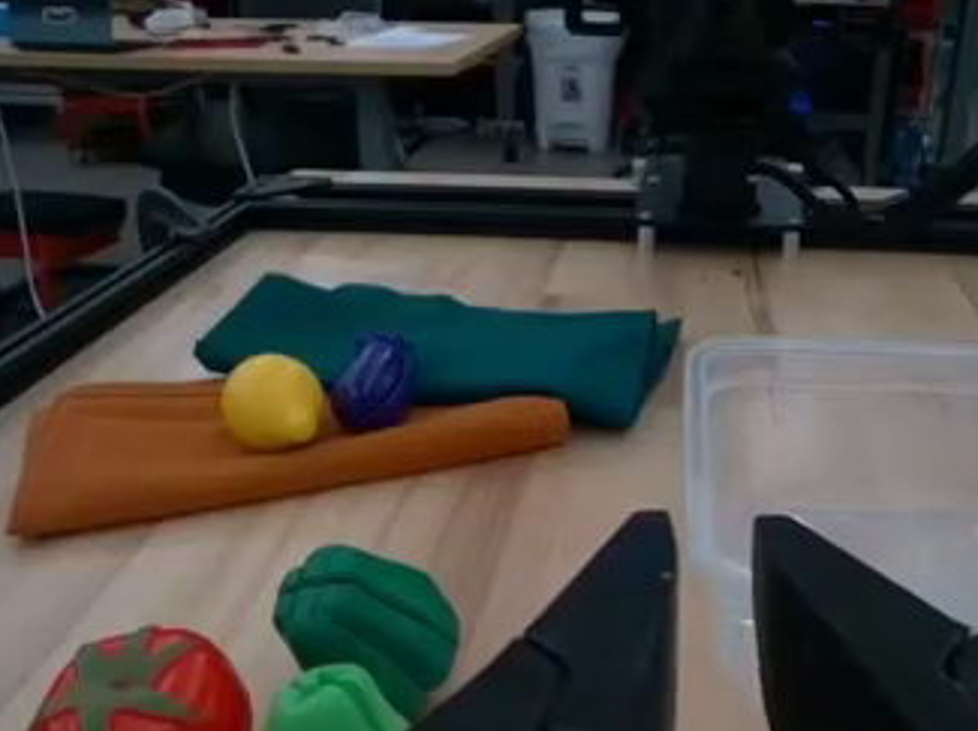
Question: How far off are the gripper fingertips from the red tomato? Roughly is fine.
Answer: Approximately 207 millimetres.

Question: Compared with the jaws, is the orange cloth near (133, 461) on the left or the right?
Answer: Left.

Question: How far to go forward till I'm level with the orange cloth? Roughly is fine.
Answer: 291 millimetres from the fingertips.

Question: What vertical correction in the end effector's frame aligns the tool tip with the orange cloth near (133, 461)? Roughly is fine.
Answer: Move 114 millimetres down.

